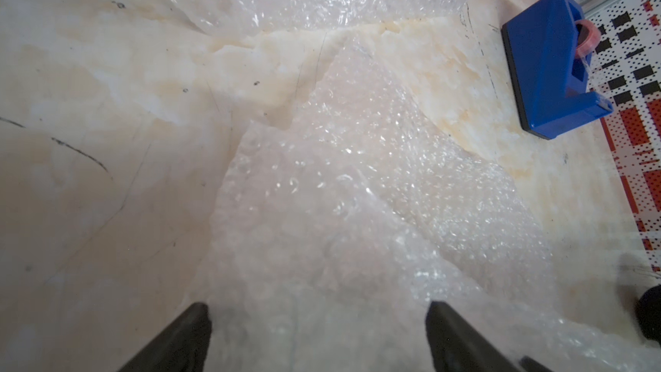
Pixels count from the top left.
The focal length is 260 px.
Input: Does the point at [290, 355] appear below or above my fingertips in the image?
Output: Below
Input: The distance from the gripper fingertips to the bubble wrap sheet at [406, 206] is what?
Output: About 11.7cm
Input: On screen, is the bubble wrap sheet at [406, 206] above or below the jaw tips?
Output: Above
